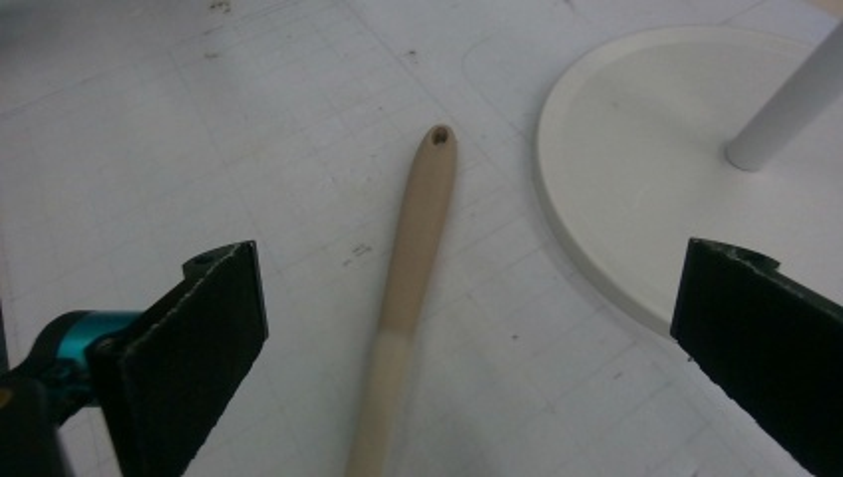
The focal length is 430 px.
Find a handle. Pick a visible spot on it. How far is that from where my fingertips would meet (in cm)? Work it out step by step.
Where the fingertips would meet: pixel (455, 263), depth ≈ 11.2 cm
Handle: pixel (428, 189), depth ≈ 20.9 cm
Ahead = object depth − fingertip depth = 20.9 − 11.2 = 9.7 cm
Right of the fingertips ≈ -0.5 cm
Down from the fingertips ≈ -3.0 cm
Total distance = √(ahead² + right² + down²) = √(9.7² + (-0.5)² + (-3.0)²) = 10.2 cm
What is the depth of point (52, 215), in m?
0.232
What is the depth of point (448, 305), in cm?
19.5
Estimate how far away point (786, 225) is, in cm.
18.9
